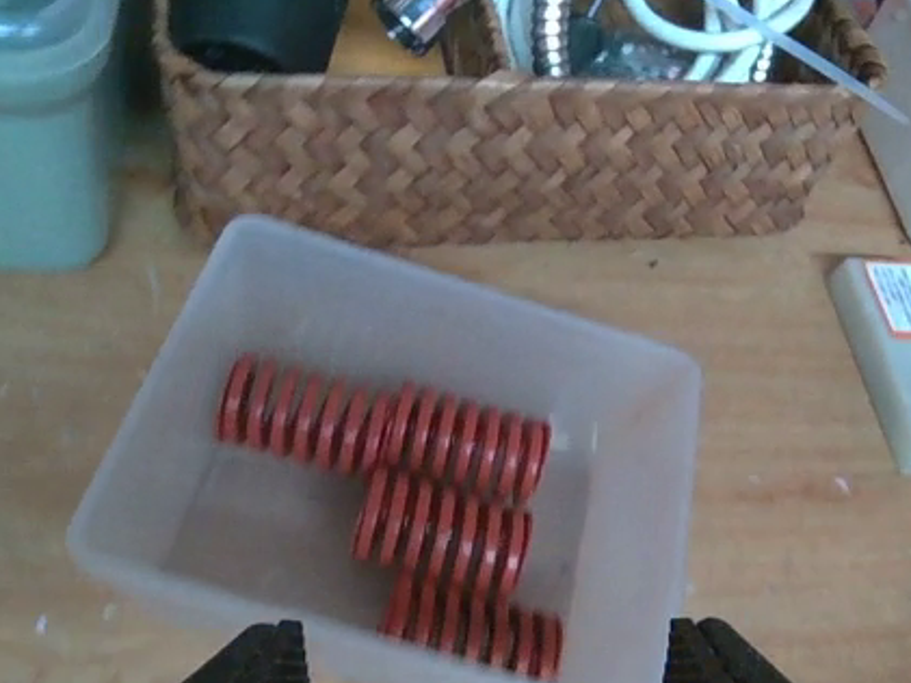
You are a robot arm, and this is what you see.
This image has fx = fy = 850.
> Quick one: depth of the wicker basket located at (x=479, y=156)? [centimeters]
29.5
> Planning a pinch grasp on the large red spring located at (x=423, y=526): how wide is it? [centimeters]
2.7
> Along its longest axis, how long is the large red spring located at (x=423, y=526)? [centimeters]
5.0
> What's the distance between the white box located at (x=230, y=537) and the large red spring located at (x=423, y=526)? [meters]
0.065
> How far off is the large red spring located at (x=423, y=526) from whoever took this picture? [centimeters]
24.8
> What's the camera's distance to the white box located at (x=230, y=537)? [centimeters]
26.6
